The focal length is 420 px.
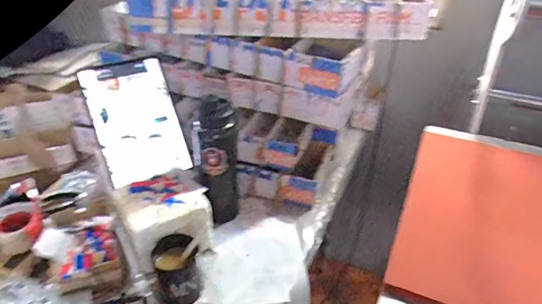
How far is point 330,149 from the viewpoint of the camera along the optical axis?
3.444ft

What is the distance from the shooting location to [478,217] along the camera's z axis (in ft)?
3.52

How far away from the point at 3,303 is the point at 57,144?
1.508 feet

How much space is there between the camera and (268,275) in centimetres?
76.9

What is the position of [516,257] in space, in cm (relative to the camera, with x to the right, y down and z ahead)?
(66.1, 28.6, 112.8)

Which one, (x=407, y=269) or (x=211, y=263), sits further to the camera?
(x=407, y=269)

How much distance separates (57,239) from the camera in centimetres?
73.6

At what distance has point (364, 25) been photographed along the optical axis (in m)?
0.85

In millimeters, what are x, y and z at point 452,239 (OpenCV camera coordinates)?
(496, 239, 1144)

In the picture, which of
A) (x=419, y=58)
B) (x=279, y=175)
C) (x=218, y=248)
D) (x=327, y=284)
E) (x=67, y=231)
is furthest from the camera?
(x=327, y=284)

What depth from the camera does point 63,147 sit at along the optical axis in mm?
1078

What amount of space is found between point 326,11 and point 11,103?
3.112ft

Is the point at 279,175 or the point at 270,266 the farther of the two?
the point at 279,175

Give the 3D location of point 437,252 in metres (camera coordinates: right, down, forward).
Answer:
(0.472, 0.285, 1.185)

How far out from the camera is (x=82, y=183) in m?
0.97

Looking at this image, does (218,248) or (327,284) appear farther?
(327,284)

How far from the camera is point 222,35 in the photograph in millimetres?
889

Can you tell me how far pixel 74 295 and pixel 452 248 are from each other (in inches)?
37.40

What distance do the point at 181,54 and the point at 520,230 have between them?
962 mm

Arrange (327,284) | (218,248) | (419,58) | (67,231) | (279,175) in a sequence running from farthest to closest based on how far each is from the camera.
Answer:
(327,284) → (419,58) → (279,175) → (218,248) → (67,231)

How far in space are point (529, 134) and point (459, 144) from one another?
0.981 feet

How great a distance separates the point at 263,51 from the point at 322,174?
1.115 feet

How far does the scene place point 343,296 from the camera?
70.26 inches
